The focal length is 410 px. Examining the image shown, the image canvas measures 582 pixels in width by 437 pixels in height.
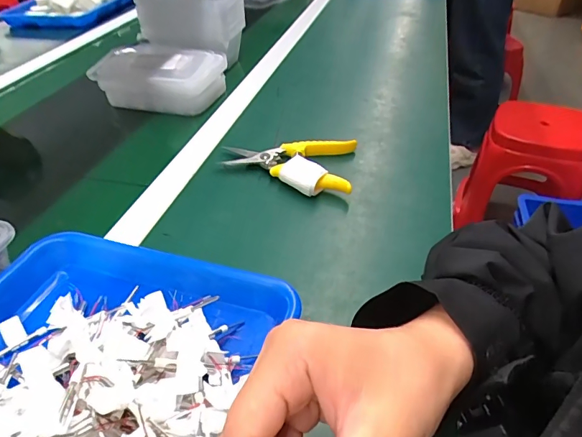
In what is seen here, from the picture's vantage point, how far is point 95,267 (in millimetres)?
375

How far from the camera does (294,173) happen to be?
18.09 inches

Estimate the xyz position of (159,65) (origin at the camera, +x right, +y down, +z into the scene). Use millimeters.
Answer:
(-193, -225, 607)

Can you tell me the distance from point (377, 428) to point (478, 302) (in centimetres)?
10.7

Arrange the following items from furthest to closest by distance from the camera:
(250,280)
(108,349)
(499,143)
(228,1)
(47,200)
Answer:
(47,200)
(499,143)
(228,1)
(250,280)
(108,349)

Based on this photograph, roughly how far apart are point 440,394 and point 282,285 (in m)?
0.174

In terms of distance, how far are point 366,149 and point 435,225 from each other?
160 millimetres

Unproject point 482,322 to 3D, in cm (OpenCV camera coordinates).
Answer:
(10.0, 5.4, 21.6)

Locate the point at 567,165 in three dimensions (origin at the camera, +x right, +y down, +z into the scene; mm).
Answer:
(736, -141, 1098)

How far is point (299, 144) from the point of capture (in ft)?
1.697

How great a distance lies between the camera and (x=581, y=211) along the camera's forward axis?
1061mm

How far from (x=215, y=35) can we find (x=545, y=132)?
952 mm

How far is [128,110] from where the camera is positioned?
2.173 ft

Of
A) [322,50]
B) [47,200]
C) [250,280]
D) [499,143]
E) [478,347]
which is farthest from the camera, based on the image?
[47,200]

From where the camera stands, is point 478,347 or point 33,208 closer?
point 478,347

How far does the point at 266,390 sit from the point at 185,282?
215mm

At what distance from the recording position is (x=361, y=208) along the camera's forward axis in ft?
1.465

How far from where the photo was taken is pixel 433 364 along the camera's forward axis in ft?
0.602

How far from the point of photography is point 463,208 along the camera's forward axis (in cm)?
140.1

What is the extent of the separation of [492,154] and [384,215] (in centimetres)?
87.2

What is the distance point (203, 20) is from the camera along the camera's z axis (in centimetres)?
69.5

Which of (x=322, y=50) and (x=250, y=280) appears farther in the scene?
(x=322, y=50)

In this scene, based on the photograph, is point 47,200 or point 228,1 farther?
point 47,200
